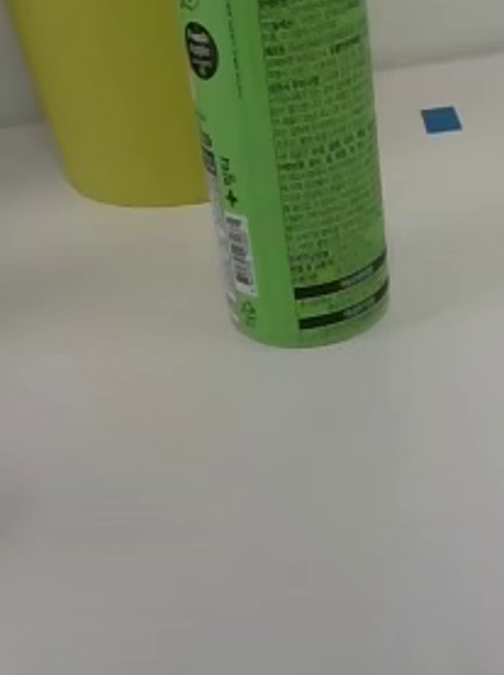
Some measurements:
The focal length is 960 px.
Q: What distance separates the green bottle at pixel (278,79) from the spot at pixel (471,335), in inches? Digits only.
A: 4.8
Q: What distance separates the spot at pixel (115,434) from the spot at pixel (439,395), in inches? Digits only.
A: 4.4
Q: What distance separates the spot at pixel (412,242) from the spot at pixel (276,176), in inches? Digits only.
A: 4.7
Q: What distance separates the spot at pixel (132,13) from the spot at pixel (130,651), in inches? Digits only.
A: 11.7
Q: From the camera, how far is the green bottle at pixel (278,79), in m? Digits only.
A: 0.306
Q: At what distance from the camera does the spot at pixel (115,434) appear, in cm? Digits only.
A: 33.7
